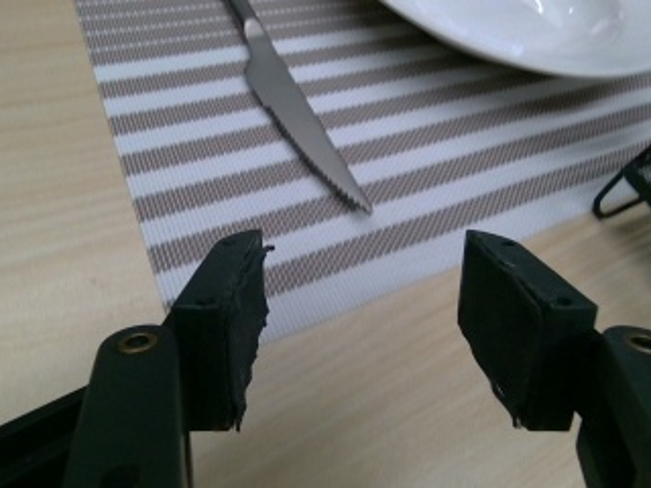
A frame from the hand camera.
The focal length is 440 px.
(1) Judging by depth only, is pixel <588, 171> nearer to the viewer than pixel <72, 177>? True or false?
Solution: False.
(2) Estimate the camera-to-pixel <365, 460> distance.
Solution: 13.5 cm.
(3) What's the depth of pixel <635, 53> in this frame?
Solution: 22.9 cm.
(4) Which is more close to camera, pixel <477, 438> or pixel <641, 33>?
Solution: Pixel <477, 438>.
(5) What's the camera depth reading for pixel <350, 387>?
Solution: 14.6 cm.
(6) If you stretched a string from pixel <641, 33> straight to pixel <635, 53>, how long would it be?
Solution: 2.8 cm.
